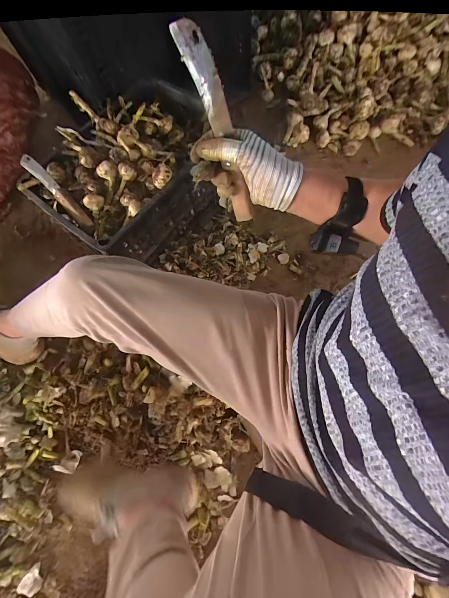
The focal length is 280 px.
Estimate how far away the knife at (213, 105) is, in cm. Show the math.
Edges: (189, 18), (238, 221)
True size across the line of sight ≈ 25.9 cm
Apparent size = √((238 − 189)² + (221 − 18)²) = 209 px
Depth = focal length × true size ÷ apparent size = 280 × 25.9 ÷ 209 = 34.7 cm
